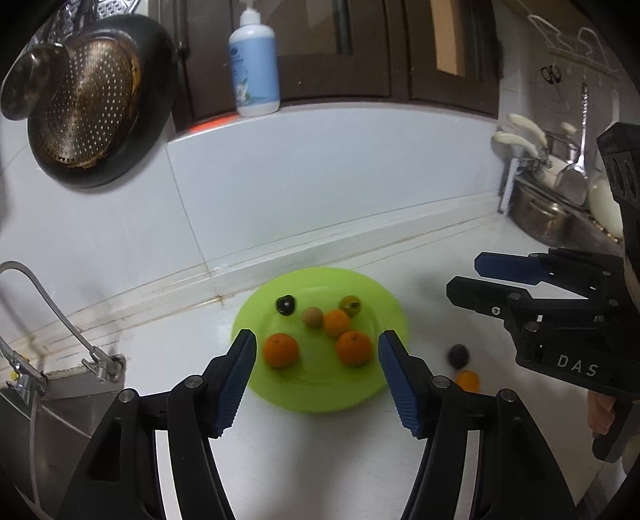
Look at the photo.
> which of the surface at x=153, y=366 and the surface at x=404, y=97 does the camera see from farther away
surface at x=404, y=97
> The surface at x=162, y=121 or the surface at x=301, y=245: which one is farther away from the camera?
surface at x=301, y=245
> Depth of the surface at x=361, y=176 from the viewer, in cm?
35.3
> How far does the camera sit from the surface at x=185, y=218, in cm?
28.9
